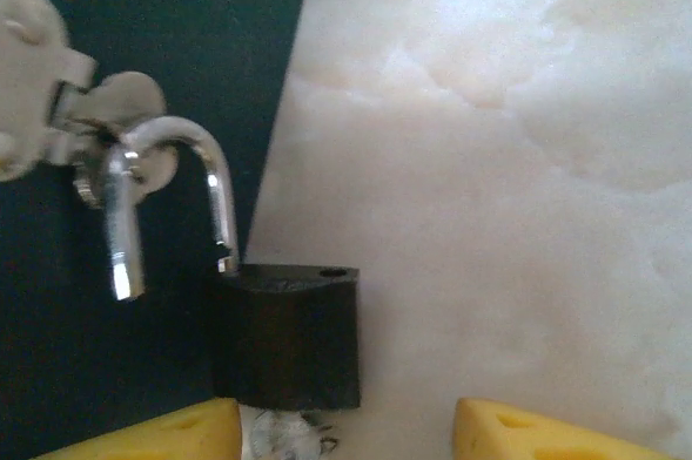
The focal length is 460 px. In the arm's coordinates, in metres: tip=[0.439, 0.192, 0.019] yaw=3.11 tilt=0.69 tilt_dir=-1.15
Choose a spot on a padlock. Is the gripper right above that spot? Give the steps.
Padlock: pixel (286, 335)
Going straight down, the gripper lands at: (362, 414)
Gap right in the picture ≈ -0.010 m
Gap up in the picture ≈ 0.018 m
Picture right, in the arm's axes = (cos(yaw), sin(yaw)) = (cos(3.11), sin(3.11)) = (-1.000, 0.032)
Picture up, in the arm's axes = (-sin(yaw), cos(yaw)) = (-0.032, -1.000)
Move = gap right * picture right + gap up * picture up = -0.010 * (-1.000, 0.032) + 0.018 * (-0.032, -1.000) = (0.009, -0.018) m
New position = tip + move = (0.439, 0.192) + (0.009, -0.018) = (0.448, 0.174) m
Distance to move = sqrt(0.009^2 + (-0.018)^2) = 0.02012 m
Lined up (within 0.02 m)? 0.02012 >= 0.02, so no
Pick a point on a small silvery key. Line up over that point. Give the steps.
Small silvery key: pixel (288, 440)
Going straight down, the gripper lands at: (362, 414)
Gap right in the picture ≈ -0.015 m
Gap up in the picture ≈ -0.005 m
Picture right, in the arm's axes = (cos(yaw), sin(yaw)) = (cos(3.11), sin(3.11)) = (-1.000, 0.032)
Picture up, in the arm's axes = (-sin(yaw), cos(yaw)) = (-0.032, -1.000)
Move = gap right * picture right + gap up * picture up = -0.015 * (-1.000, 0.032) + (-0.005) * (-0.032, -1.000) = (0.015, 0.005) m
New position = tip + move = (0.439, 0.192) + (0.015, 0.005) = (0.454, 0.197) m
Distance to move = sqrt(0.015^2 + 0.005^2) = 0.016 m
Lined up before the move (within 0.02 m)? 0.016 < 0.02, so yes
